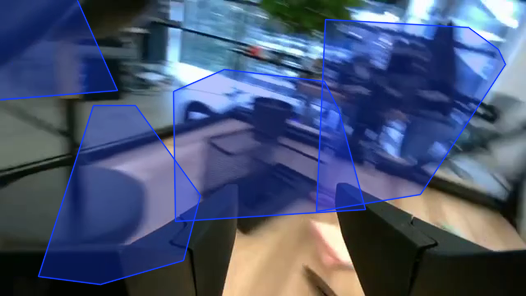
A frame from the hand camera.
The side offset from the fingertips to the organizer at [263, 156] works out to 14mm left.
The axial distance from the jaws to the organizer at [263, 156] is 291mm.
